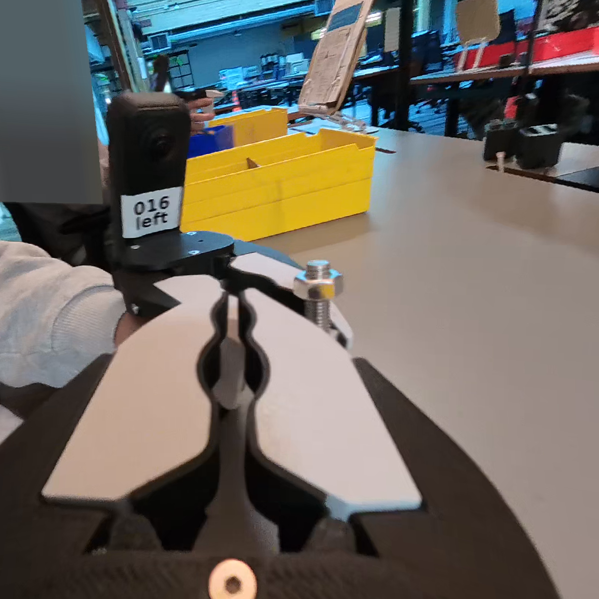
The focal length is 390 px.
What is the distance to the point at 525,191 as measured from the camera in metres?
0.617

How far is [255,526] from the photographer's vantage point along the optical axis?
0.674 feet

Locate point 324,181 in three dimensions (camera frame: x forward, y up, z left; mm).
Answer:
(563, 161, -28)

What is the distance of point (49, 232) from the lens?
0.995 meters

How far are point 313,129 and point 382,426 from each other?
136.3 centimetres

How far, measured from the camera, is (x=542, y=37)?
232.0 centimetres

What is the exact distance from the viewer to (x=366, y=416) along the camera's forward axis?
0.084 meters

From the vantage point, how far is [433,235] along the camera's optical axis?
52.2cm

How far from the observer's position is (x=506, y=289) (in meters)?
0.394

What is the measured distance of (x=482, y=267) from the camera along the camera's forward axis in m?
0.432

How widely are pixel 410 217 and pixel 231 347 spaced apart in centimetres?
46.9

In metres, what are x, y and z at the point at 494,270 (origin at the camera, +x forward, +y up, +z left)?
(0.427, 0.027, -0.185)

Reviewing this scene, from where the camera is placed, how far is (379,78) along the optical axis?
14.373ft

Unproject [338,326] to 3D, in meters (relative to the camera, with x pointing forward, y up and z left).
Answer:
(0.170, -0.012, -0.015)

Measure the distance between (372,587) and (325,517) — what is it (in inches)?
0.58

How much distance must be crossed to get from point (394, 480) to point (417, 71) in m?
5.426

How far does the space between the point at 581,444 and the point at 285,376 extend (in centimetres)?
22.6
